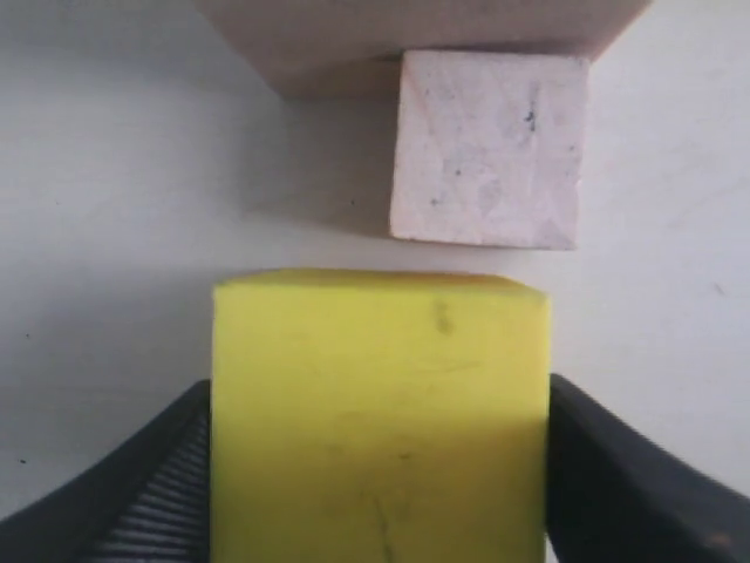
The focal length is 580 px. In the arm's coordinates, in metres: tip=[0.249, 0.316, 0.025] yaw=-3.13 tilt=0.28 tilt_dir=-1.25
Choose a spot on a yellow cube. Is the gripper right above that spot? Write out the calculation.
Yellow cube: pixel (381, 399)
Going straight down, the gripper lands at: (380, 421)
Offset right in the picture ≈ 0.001 m
Offset up in the picture ≈ 0.012 m
Picture right, in the arm's axes = (cos(yaw), sin(yaw)) = (cos(-3.13), sin(-3.13)) = (-1.000, -0.012)
Picture up, in the arm's axes = (-sin(yaw), cos(yaw)) = (0.012, -1.000)
Move = offset right · picture right + offset up · picture up = 0.001 · (-1.000, -0.012) + 0.012 · (0.012, -1.000) = (-0.001, -0.012) m
New position = tip + move = (0.249, 0.316) + (-0.001, -0.012) = (0.248, 0.304) m
Distance to move = √((-0.001)² + (-0.012)²) = 0.012 m
Lined up (within 0.02 m)? 0.012 < 0.02, so yes
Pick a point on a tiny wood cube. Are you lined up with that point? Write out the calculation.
Tiny wood cube: pixel (490, 143)
Going straight down, the gripper lands at: (380, 421)
Offset right in the picture ≈ 0.021 m
Offset up in the picture ≈ 0.059 m
Picture right, in the arm's axes = (cos(yaw), sin(yaw)) = (cos(-3.13), sin(-3.13)) = (-1.000, -0.012)
Picture up, in the arm's axes = (-sin(yaw), cos(yaw)) = (0.012, -1.000)
Move = offset right · picture right + offset up · picture up = 0.021 · (-1.000, -0.012) + 0.059 · (0.012, -1.000) = (-0.020, -0.059) m
New position = tip + move = (0.249, 0.316) + (-0.020, -0.059) = (0.229, 0.257) m
Distance to move = √((-0.020)² + (-0.059)²) = 0.062 m
Lined up (within 0.02 m)? 0.062 ≥ 0.02, so no
